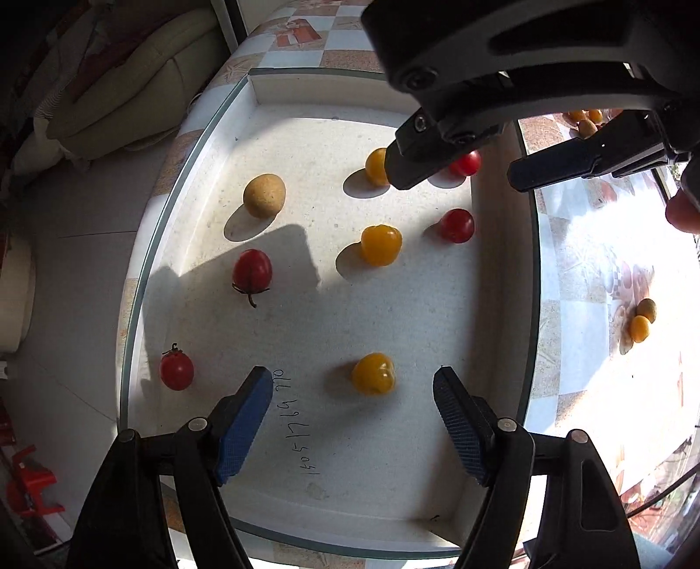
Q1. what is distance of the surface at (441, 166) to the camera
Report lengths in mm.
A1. 76 mm

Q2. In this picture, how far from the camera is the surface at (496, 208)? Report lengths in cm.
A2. 15.7 cm

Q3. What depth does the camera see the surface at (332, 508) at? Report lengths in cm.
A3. 12.4 cm

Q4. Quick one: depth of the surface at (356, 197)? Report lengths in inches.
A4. 6.1 in

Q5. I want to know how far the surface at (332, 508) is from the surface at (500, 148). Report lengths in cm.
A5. 27.5 cm

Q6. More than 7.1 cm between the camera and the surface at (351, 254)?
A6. yes

